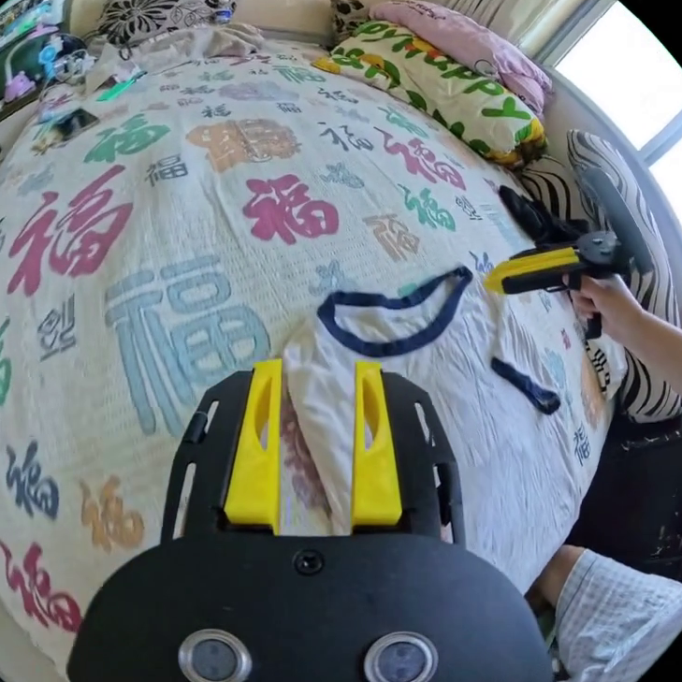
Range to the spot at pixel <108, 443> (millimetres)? 145
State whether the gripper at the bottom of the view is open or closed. Open
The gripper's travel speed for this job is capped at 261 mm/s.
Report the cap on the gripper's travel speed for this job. 261 mm/s
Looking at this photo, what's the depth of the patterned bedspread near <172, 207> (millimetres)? 237
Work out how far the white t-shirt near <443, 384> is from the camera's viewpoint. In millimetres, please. 277
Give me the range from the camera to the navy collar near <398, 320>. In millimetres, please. 282
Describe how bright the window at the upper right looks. Very bright, overexposed
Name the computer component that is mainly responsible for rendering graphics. The GPU
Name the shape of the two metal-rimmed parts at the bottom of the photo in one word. Round
